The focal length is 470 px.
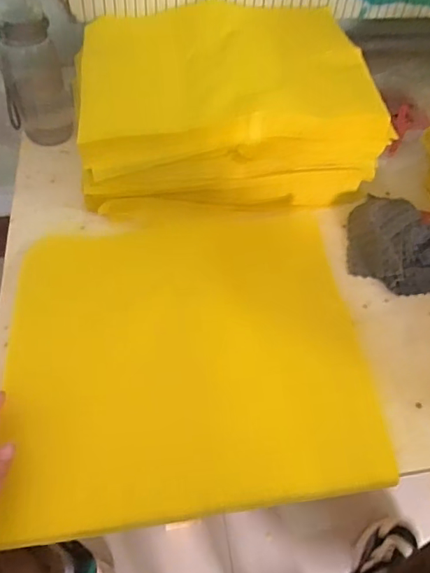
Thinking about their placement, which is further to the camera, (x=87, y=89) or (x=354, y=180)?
(x=354, y=180)

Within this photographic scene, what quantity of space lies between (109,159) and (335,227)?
0.991 ft

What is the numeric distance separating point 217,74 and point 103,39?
0.173 metres

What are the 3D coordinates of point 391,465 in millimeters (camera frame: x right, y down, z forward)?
(159, 161, 423)

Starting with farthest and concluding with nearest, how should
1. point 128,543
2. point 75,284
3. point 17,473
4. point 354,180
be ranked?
point 128,543, point 354,180, point 75,284, point 17,473

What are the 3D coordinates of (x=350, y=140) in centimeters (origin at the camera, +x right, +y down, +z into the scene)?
(16.3, -17.5, 56.6)

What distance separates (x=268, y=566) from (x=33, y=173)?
697 millimetres

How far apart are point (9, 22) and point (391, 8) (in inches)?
22.26

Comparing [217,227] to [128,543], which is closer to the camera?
[217,227]

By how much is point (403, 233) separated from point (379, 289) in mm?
83

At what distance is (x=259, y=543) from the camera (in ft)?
2.488

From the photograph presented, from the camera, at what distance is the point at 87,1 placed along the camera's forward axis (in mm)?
656

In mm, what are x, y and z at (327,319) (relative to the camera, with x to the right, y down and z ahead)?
(120, 35, 503)

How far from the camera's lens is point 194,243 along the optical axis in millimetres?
552

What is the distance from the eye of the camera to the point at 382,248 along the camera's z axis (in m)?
0.561

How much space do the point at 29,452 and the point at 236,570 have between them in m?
0.493

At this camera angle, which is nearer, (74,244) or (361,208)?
(74,244)

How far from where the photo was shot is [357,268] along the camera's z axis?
582mm

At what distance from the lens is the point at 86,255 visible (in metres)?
0.520

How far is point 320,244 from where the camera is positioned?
0.559m

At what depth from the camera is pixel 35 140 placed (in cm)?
70.4

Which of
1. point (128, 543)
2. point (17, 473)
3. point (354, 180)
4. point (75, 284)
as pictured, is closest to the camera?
point (17, 473)

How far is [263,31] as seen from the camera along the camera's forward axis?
2.059 feet
